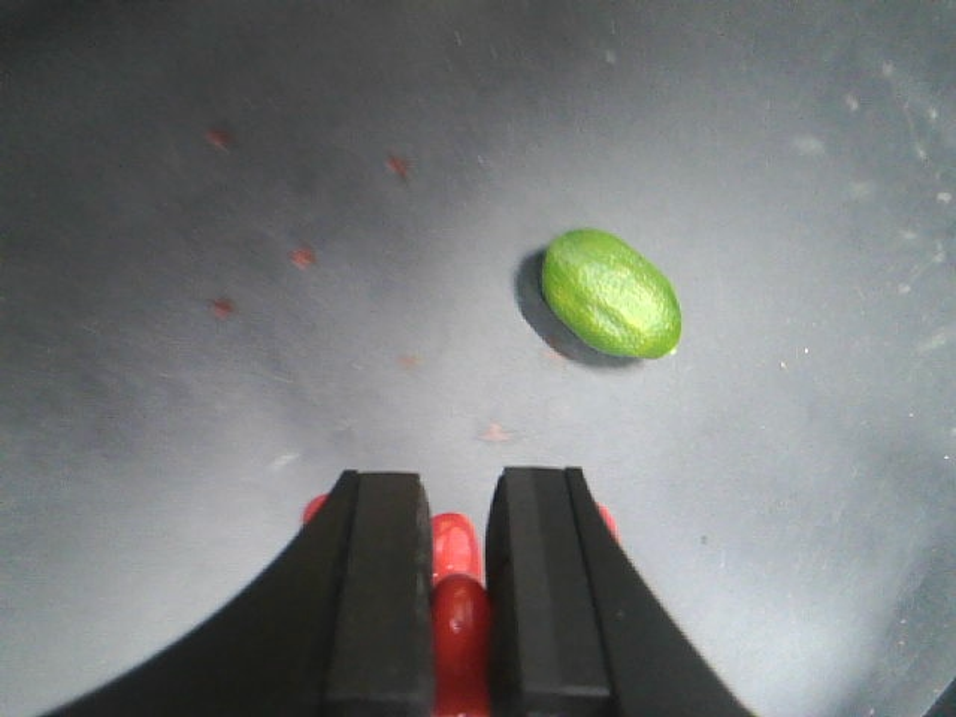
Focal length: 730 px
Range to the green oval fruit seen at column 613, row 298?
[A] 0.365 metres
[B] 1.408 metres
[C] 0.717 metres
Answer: A
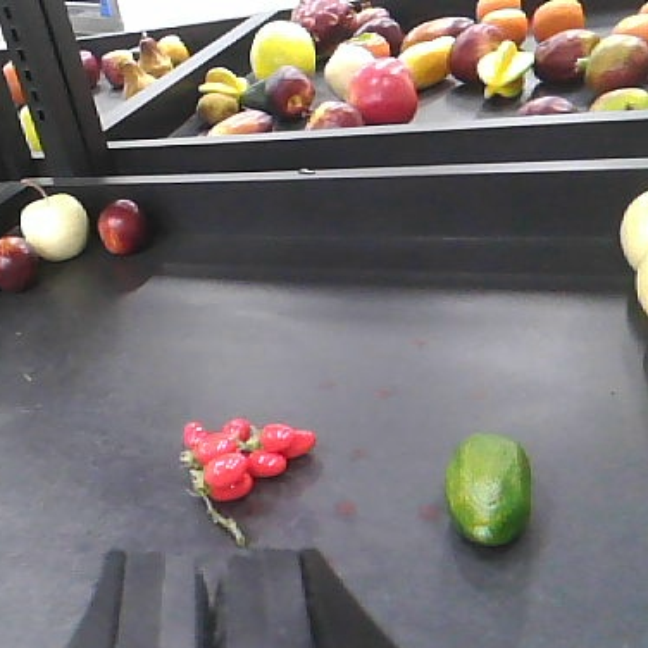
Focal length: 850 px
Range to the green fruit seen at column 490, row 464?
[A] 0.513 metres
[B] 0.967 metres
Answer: A
